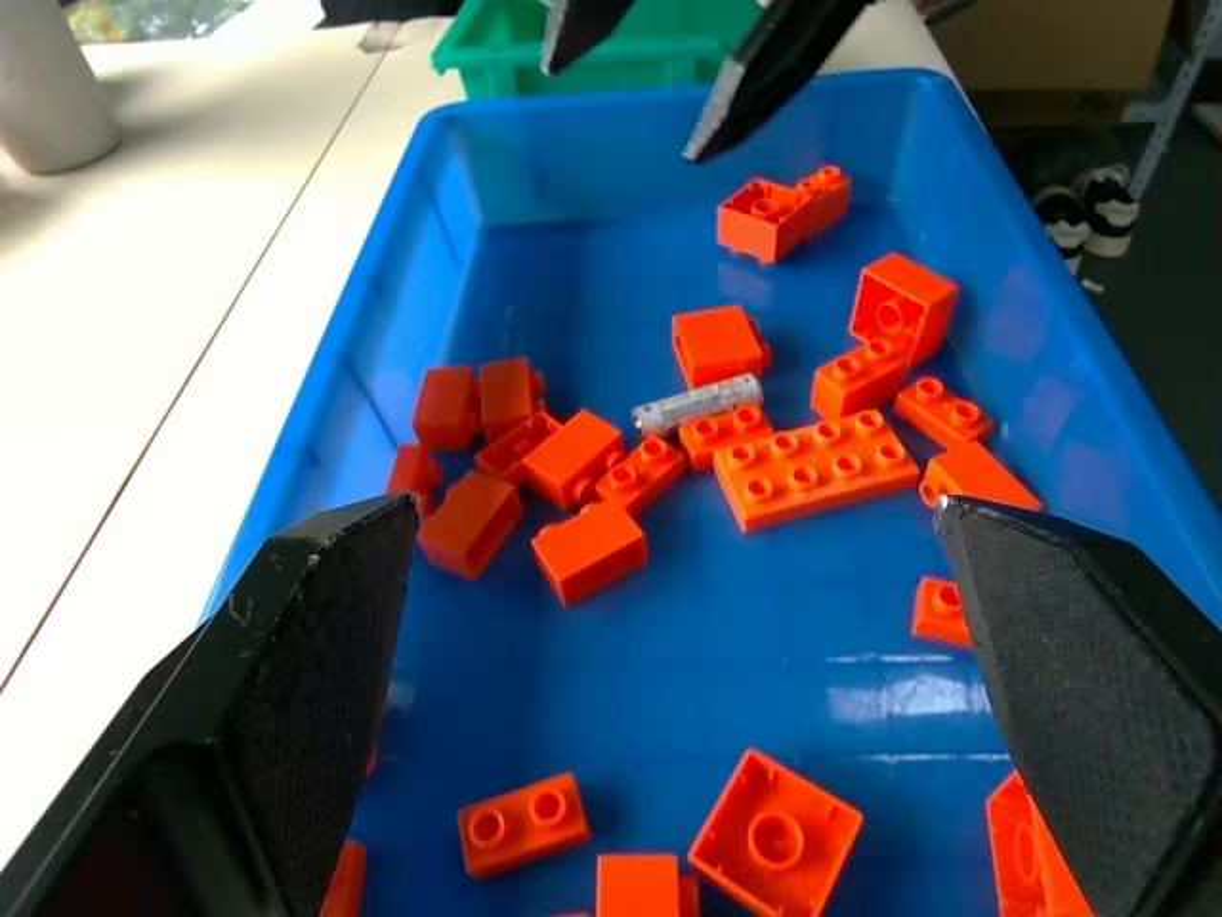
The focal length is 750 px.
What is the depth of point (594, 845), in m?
0.182
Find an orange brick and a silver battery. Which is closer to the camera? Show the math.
Orange brick: pixel (531, 822), depth ≈ 17.8 cm
Silver battery: pixel (655, 419), depth ≈ 25.4 cm
Comparison: 17.8 < 25.4
Closer: orange brick
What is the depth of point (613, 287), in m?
0.324
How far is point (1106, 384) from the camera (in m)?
0.192
